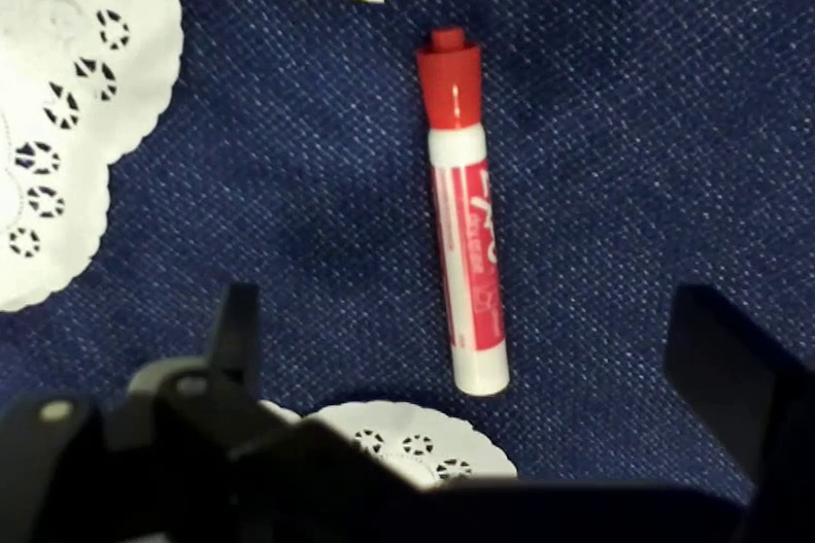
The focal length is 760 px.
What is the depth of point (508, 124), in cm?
23.3
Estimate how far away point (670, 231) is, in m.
0.24
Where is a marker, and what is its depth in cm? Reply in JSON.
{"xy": [452, 56], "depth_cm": 21.0}
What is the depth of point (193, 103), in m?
0.23
